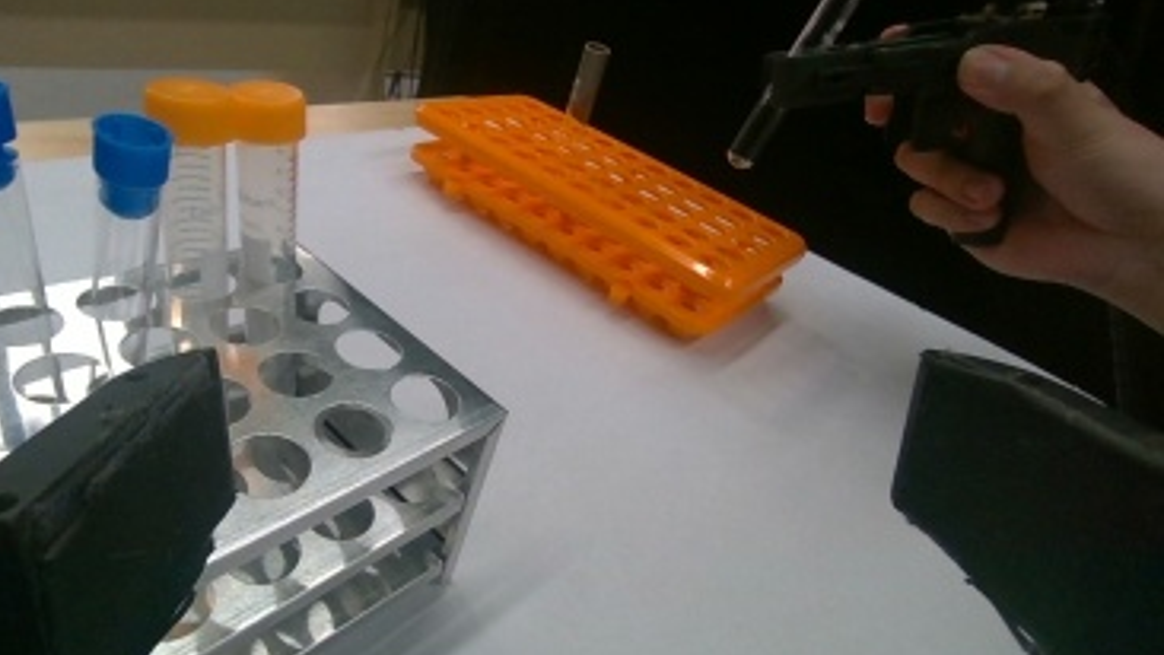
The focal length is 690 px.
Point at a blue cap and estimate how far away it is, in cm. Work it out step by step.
Location: (131, 141)
Edge pixels: (131, 116), (131, 217)
Size in the image = 217 - 116 = 101 px
Real size ≈ 2.3 cm
Depth = focal length · real size / size in the image = 690 · 2.3 / 101 = 15.7 cm
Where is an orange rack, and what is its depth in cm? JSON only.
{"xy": [659, 243], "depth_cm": 37.3}
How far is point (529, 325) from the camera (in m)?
0.365
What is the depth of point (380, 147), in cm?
50.4
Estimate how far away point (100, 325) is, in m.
0.173
